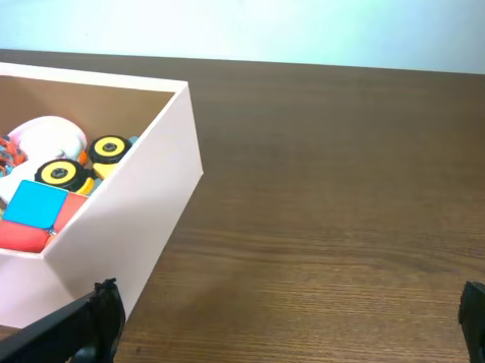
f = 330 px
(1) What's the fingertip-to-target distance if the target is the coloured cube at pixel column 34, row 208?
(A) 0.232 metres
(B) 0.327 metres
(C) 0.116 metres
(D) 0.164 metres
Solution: D
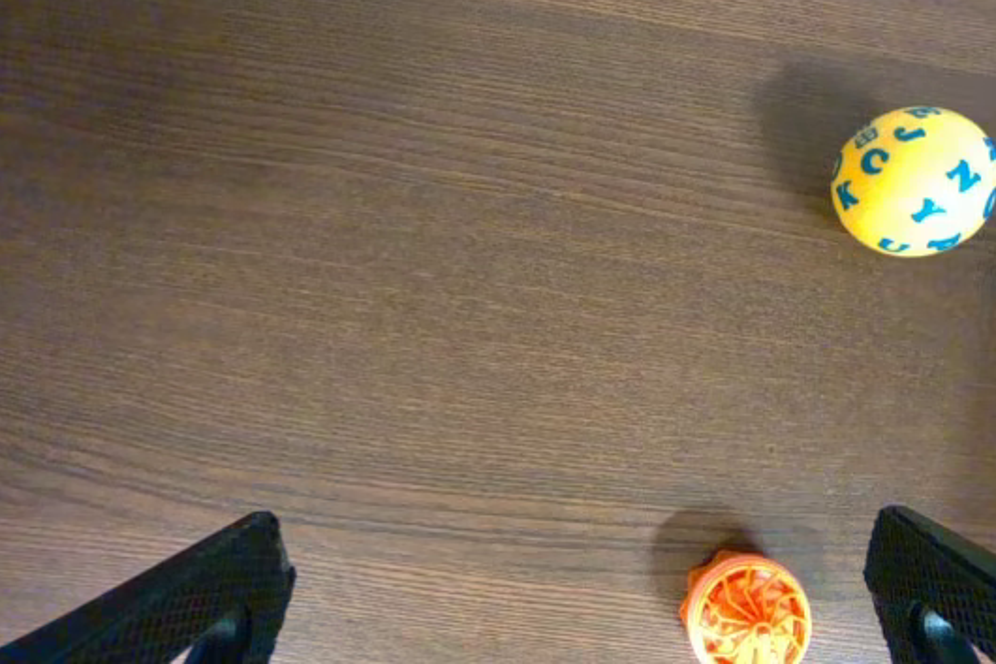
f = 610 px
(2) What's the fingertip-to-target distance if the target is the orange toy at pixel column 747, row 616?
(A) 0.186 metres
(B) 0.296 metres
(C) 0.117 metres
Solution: A
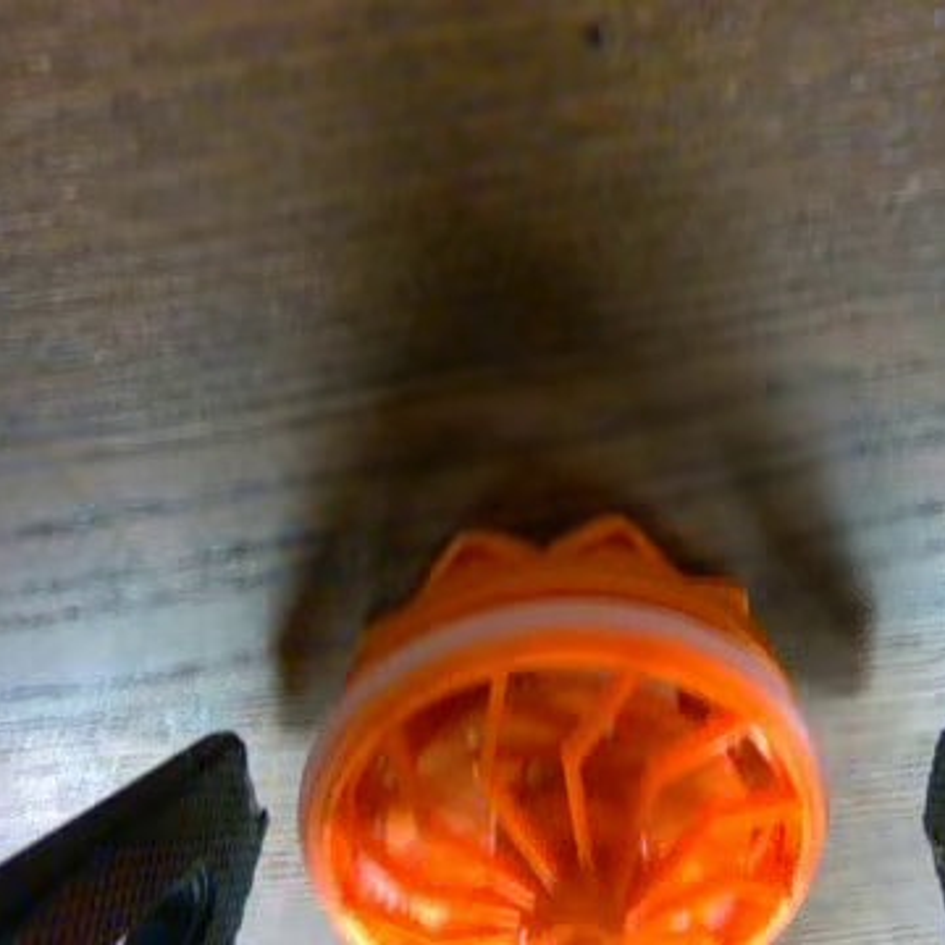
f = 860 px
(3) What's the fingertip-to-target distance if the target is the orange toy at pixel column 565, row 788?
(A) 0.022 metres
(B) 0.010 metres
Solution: A
